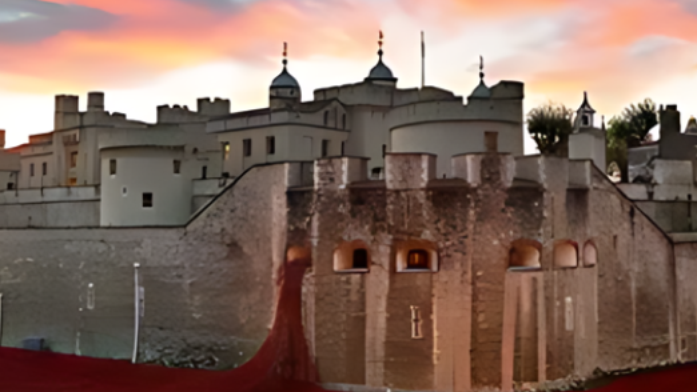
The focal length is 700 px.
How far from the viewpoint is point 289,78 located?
3952cm

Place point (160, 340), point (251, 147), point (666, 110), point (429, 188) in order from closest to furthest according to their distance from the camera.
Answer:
point (429, 188) < point (160, 340) < point (251, 147) < point (666, 110)

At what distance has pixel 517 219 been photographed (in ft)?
63.5

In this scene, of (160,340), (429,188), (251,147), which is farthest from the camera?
(251,147)

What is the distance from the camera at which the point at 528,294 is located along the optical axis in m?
19.4

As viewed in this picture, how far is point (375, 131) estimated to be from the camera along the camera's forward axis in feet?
116

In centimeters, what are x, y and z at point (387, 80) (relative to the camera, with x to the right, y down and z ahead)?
(215, -636, 3841)

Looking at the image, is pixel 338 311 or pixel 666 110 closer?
pixel 338 311

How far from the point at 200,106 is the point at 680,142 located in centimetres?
2782

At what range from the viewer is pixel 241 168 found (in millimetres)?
34201

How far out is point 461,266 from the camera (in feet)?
62.7

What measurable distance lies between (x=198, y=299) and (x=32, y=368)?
6064mm

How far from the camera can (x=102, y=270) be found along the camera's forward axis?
81.6 feet

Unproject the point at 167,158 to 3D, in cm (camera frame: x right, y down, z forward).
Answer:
(-757, -159, 2913)

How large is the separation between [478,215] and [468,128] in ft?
20.3

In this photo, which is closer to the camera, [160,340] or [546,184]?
[546,184]

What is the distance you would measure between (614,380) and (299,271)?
988cm

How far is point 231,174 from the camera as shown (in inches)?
1346

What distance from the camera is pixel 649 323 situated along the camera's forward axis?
22135mm

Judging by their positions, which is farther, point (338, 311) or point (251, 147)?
point (251, 147)

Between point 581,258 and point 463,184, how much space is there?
4260 mm

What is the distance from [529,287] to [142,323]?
12955 millimetres

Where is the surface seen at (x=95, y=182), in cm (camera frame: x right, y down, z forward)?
(-1365, -76, 3754)
